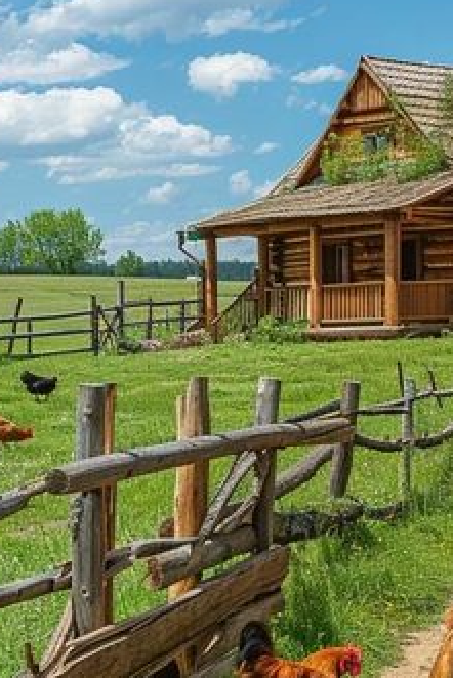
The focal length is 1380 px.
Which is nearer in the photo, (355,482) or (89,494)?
(89,494)

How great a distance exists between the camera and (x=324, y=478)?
15254 mm

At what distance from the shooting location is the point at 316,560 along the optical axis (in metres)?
10.8

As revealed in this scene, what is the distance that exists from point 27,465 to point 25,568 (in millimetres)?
6651

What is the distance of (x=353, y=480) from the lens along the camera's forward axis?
14996 mm

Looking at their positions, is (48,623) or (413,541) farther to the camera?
(413,541)

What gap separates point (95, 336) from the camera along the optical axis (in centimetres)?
3735

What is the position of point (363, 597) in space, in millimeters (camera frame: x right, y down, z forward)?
(1021, 1916, 10392)

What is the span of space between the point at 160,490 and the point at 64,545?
8.93 ft

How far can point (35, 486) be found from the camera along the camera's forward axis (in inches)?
259

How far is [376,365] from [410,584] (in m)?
15.9

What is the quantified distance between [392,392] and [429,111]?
1707 cm

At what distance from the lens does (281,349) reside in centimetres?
3192

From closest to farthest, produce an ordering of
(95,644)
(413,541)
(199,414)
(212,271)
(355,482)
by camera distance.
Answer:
(95,644) → (199,414) → (413,541) → (355,482) → (212,271)

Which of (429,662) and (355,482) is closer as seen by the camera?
(429,662)

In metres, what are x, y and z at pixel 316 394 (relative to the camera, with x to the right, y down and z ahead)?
(1.51, 0.92, 23.23)

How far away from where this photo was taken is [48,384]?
26.0m

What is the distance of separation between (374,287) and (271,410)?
24.5 meters

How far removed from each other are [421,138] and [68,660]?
1218 inches

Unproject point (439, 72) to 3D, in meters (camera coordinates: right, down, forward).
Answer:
(6.26, -7.82, 40.34)

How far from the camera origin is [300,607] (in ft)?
31.1

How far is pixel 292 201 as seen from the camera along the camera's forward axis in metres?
36.9

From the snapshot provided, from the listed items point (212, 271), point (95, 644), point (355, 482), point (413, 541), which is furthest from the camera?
point (212, 271)
